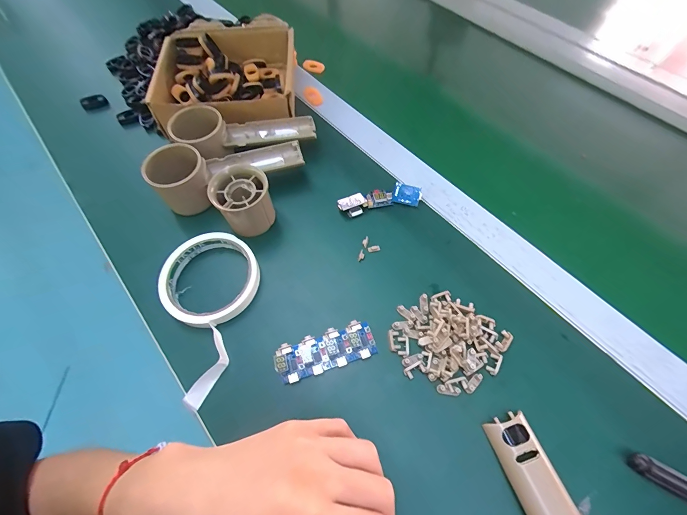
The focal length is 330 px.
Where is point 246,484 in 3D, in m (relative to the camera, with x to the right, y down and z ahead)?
(-0.052, 0.123, 0.177)

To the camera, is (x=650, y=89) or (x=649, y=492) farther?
(x=650, y=89)

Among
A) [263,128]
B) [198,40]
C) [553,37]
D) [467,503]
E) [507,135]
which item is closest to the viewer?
[467,503]

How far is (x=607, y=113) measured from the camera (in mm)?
1276

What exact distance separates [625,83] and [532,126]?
0.321 m

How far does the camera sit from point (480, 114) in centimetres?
143.9

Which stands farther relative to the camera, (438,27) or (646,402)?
(438,27)

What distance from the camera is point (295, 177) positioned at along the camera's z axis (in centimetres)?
36.3

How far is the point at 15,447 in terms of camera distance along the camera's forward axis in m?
0.264

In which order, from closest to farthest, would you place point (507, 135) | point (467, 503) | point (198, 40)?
1. point (467, 503)
2. point (198, 40)
3. point (507, 135)

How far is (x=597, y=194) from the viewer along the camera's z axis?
57.75 inches

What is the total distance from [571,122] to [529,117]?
161 mm

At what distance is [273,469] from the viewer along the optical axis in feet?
0.604

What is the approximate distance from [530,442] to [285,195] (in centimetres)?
31.1

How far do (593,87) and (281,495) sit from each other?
162.6 cm

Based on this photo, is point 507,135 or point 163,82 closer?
point 163,82

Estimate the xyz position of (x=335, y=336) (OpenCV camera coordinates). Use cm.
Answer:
(-0.8, 7.1, 29.4)

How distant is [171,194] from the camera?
34.0 cm

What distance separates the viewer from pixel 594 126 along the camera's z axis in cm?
133.2

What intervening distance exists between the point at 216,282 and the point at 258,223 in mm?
87

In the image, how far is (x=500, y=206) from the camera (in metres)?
1.536

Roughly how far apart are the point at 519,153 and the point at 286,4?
1.120 meters

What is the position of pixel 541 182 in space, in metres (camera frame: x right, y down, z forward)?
(0.888, -0.337, 1.472)
